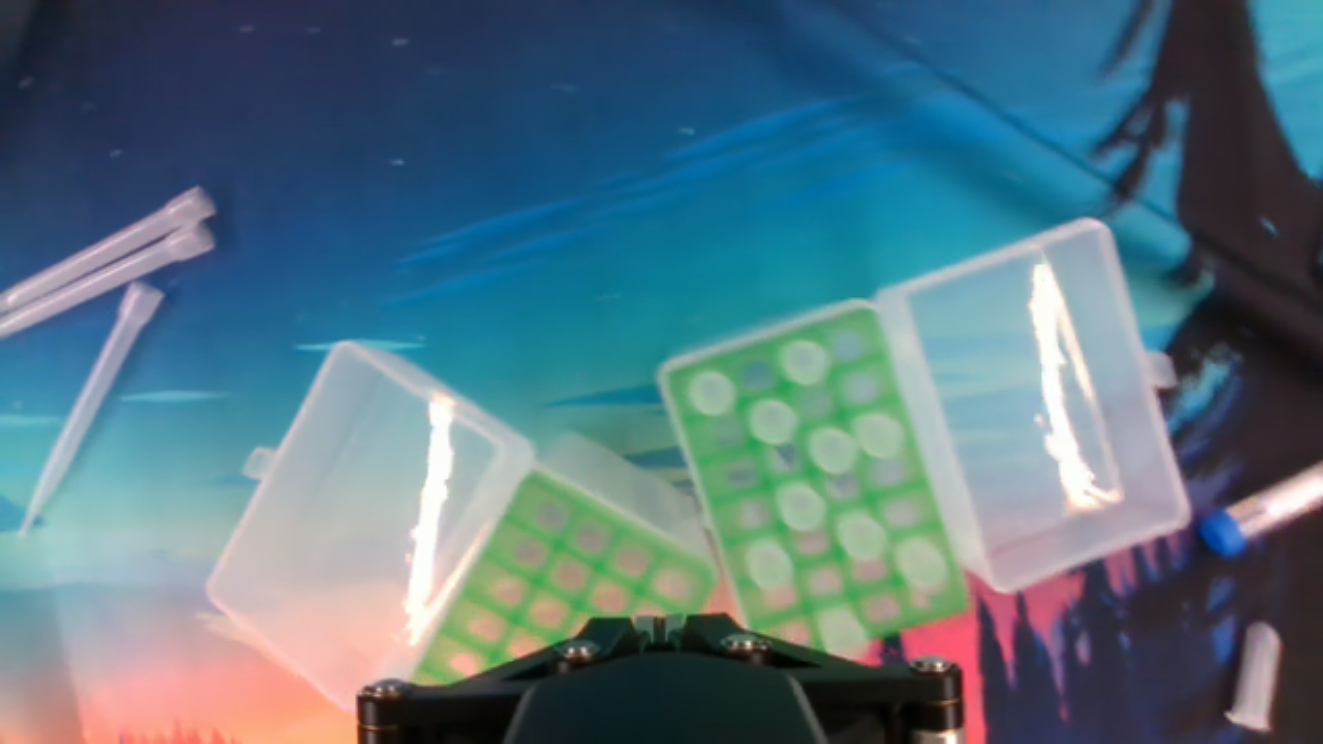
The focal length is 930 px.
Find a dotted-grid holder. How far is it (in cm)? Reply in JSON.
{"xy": [782, 399], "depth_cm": 34.6}
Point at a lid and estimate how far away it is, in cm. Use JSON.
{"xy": [397, 468], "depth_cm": 48.7}
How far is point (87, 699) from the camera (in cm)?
49.9
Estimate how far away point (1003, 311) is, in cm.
47.9
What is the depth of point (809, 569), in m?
0.355
